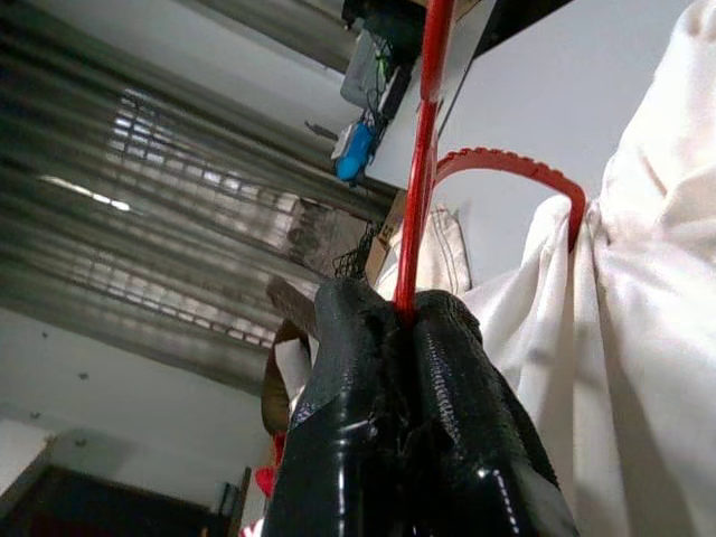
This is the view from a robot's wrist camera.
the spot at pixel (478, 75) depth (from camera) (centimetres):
62
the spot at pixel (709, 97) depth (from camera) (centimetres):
17
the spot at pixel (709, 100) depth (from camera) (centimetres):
17
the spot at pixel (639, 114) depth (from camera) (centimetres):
20
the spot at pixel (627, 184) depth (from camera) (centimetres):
19
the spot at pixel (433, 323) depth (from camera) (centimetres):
8
